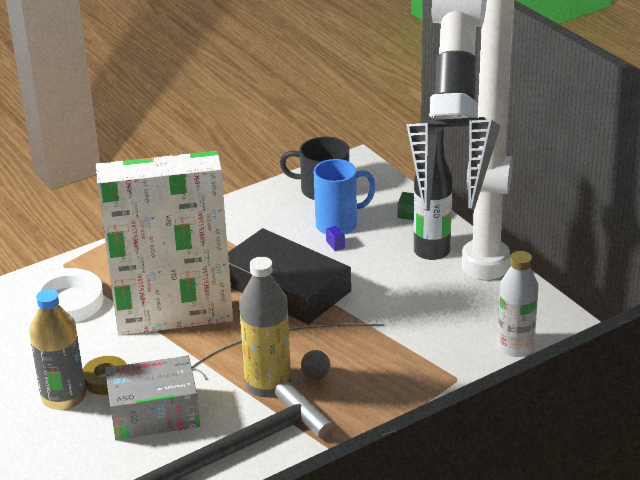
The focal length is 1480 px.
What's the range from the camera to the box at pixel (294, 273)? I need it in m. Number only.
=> 2.29
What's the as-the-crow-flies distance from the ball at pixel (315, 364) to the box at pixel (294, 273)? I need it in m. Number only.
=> 0.21
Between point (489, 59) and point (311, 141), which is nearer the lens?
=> point (489, 59)
